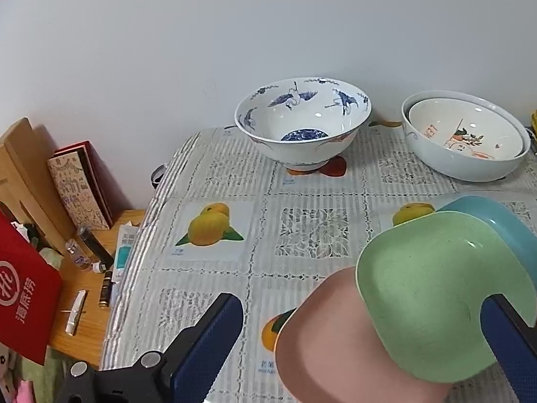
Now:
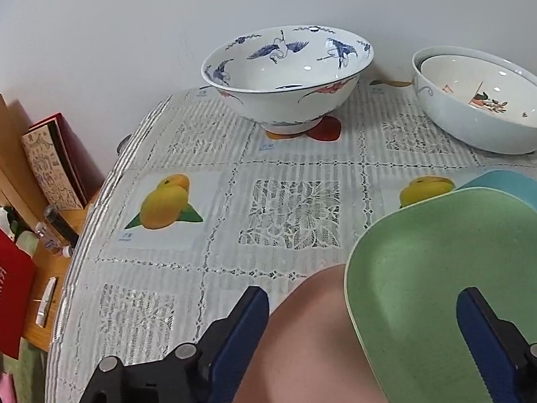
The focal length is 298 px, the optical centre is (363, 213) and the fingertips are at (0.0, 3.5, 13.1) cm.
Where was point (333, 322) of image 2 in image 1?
[349, 308]
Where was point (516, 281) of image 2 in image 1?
[476, 277]
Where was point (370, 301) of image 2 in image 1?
[374, 291]
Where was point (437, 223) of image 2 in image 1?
[418, 237]
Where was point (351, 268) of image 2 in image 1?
[360, 266]
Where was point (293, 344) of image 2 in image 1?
[319, 324]
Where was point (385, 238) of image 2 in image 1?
[381, 248]
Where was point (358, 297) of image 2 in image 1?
[365, 285]
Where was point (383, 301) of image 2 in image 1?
[383, 291]
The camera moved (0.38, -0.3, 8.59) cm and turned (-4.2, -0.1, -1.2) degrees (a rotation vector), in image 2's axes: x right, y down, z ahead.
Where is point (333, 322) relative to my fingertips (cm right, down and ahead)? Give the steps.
Match in image 1: (349, 308)
Lens distortion: small
Corrected for the turn = (349, 308) rotated by (4.2, 0.1, 1.2) degrees = (348, 284)
Shift in y = 284 - 322 = -38 px
Pixels from centre = 284 - 213 = 71 px
Depth = (focal length × move down - pixels from centre × move ahead) / shift = (298 × (-0.3) - 71 × 8.59) / (-38) = (-89.4 - 609.89) / (-38) = -699.29 / (-38) = 18.4 cm
Right of the camera ≈ -1.9 cm
Down from the camera ≈ 7.1 cm
From the fingertips = (right, down, depth) - fingertips = (-1.9, 7.1, 18.4) - (0.0, 3.5, 13.1) = (-1.9, 3.6, 5.3) cm
Would the fingertips close on that exact spot? no
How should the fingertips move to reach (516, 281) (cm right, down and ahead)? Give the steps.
Match in image 1: (476, 277)
Lens distortion: too large to triangulate
Depth ≈ 16.7 cm
Right of the camera ≈ 9.7 cm
Down from the camera ≈ 4.3 cm
From the fingertips = (right, down, depth) - fingertips = (9.7, 4.3, 16.7) - (0.0, 3.5, 13.1) = (9.7, 0.8, 3.6) cm
Would the fingertips close on that exact spot? no
